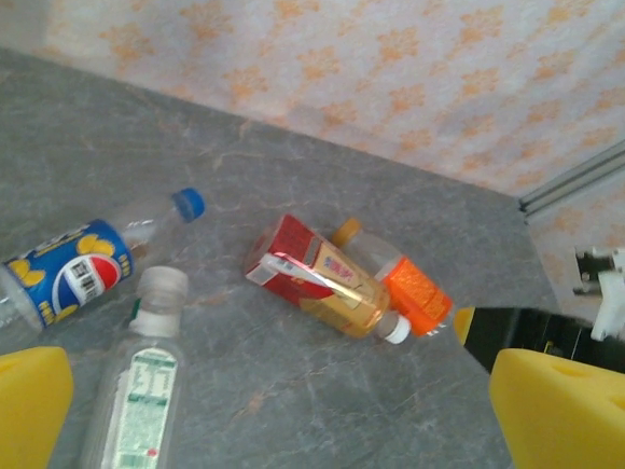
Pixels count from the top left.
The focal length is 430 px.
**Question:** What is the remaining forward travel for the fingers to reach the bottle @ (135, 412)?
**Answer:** 0.121 meters.

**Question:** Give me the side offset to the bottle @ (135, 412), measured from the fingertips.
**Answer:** Left by 0.095 meters.

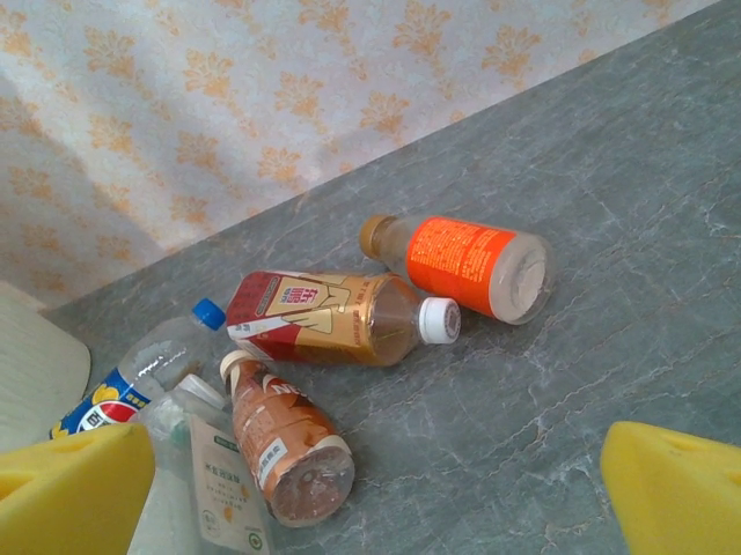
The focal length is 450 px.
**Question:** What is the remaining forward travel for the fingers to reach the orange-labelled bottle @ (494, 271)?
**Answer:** 0.174 meters.

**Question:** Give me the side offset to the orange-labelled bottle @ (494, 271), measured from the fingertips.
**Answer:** Right by 0.071 meters.

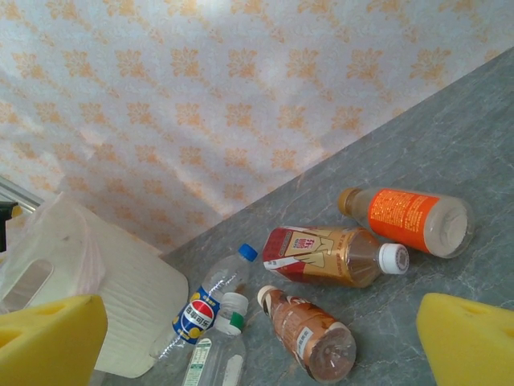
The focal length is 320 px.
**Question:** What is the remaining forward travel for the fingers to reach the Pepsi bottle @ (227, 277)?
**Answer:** 0.311 meters.

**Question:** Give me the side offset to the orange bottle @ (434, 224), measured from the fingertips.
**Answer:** Right by 0.157 meters.

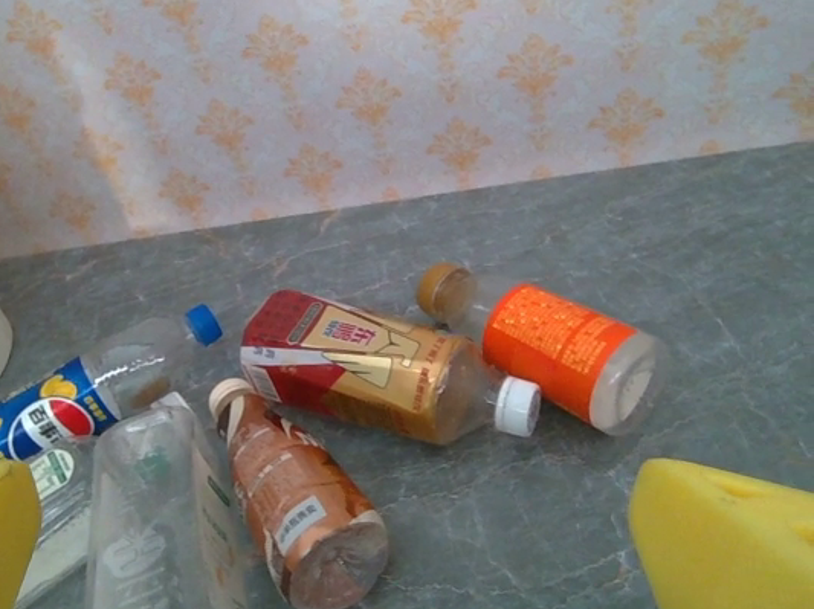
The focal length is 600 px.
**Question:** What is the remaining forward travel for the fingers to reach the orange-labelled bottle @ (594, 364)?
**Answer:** 0.182 meters.

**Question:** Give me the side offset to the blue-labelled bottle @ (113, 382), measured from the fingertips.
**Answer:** Left by 0.150 meters.

